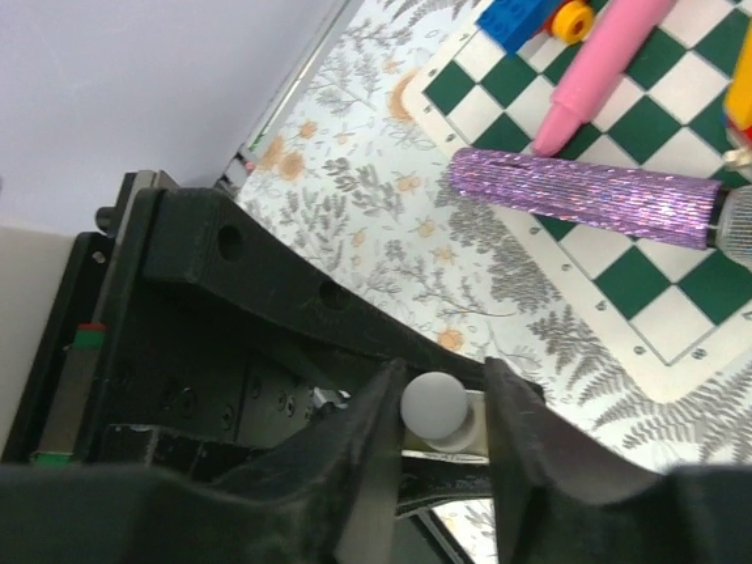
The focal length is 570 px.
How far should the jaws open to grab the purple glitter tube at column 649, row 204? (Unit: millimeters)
I'd estimate 36 mm.

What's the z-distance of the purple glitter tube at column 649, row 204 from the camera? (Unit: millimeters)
Its depth is about 330 mm.

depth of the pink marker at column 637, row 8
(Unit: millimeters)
It's 365 mm away.

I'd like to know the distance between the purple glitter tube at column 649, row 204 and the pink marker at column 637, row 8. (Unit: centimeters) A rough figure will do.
I get 14 cm.

